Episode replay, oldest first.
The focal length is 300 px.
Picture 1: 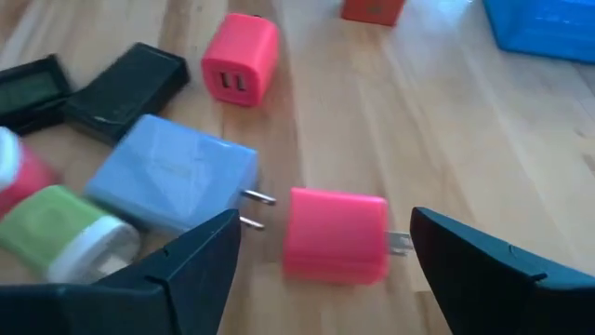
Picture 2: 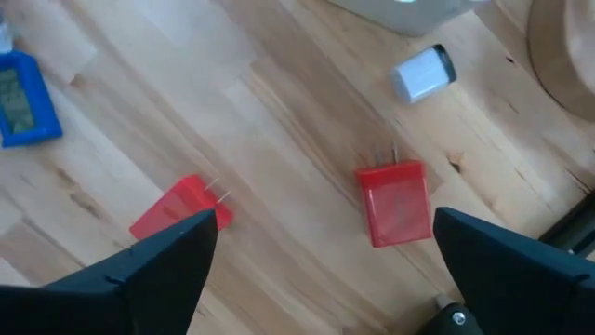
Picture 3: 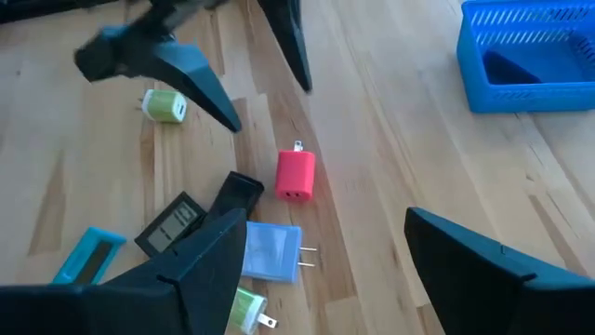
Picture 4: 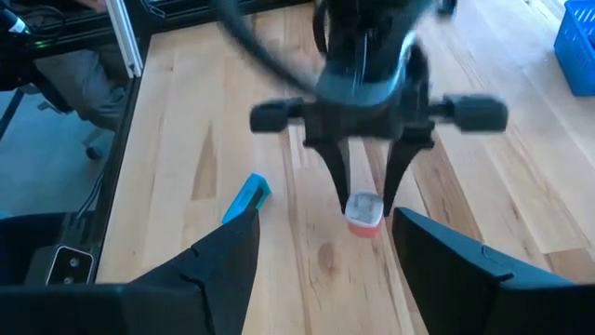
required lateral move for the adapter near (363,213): right
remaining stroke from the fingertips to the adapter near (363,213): 12.5cm
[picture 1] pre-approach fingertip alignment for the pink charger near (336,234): 0.2cm to the right; 1.0cm down
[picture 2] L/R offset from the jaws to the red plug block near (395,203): 5.4cm to the right
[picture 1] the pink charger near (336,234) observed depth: 11.8cm
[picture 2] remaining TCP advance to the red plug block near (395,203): 9.3cm
